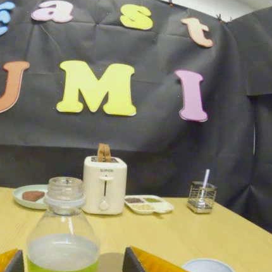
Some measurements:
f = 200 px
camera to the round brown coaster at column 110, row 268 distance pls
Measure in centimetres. 27.4 centimetres
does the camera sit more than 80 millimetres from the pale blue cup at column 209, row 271 Yes
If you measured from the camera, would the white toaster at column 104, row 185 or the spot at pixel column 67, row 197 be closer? The spot at pixel column 67, row 197
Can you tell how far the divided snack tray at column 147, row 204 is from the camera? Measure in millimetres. 641 millimetres
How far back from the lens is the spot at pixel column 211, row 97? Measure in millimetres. 1003 millimetres
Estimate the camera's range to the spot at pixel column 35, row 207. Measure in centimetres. 47.9 centimetres
